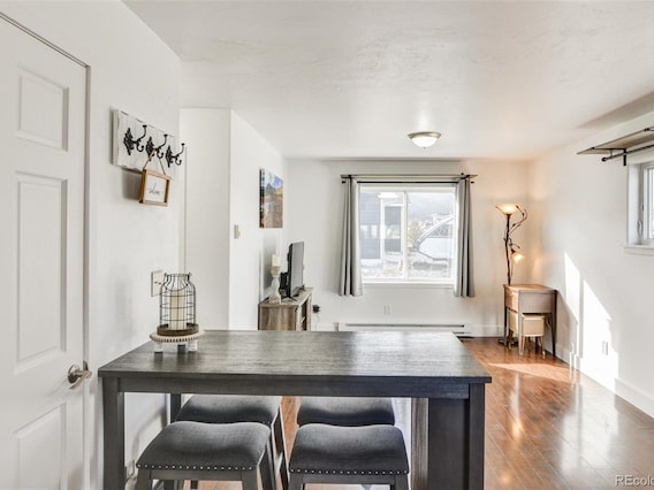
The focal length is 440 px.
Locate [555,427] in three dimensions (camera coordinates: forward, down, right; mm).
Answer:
(3251, 1332, 1667)

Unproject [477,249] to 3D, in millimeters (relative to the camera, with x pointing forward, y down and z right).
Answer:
(6004, 54, 2028)

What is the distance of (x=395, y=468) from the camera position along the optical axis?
62.3 inches

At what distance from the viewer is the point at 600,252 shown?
4.27m

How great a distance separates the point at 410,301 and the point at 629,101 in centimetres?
351

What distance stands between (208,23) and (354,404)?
1.87m

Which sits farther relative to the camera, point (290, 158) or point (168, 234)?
point (290, 158)

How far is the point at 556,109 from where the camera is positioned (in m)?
3.42

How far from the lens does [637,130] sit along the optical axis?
12.1 feet

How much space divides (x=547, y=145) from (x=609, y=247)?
4.53 ft

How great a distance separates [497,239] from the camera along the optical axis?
236 inches

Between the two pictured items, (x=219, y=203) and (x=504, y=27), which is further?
(x=219, y=203)

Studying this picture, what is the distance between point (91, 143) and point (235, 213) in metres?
1.98

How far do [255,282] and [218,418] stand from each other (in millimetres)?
2296

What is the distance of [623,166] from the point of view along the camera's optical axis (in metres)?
3.91

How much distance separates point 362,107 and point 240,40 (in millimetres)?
1359

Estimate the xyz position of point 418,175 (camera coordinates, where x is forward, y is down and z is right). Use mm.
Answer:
(5927, -931, 1221)

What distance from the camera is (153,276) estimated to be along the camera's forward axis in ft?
7.03

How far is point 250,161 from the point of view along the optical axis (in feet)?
13.3

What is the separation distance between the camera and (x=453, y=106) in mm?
3333

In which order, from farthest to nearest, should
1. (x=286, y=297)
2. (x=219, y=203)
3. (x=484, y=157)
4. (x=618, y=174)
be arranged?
(x=484, y=157) > (x=286, y=297) > (x=618, y=174) > (x=219, y=203)

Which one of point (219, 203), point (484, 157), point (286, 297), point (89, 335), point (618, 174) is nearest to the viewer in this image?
point (89, 335)

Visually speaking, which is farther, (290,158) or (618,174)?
(290,158)
